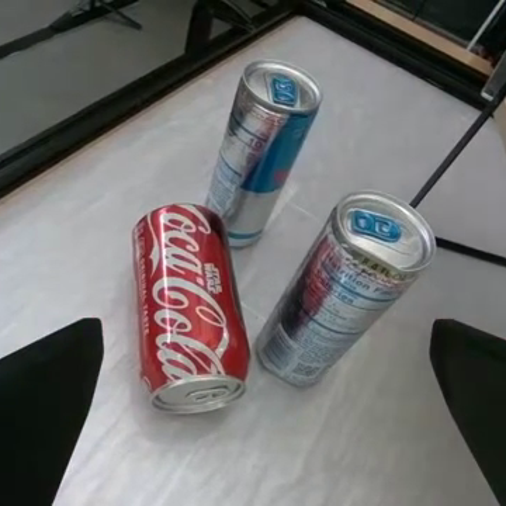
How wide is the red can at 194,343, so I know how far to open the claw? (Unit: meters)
0.057 meters.
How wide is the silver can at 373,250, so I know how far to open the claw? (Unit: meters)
0.050 meters.
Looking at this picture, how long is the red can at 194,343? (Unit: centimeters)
12.7 centimeters.
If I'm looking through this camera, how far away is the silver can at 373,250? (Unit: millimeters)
213 millimeters.
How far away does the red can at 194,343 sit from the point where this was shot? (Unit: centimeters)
23.9 centimeters.
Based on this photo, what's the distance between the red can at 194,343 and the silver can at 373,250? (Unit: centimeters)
10.1 centimeters.
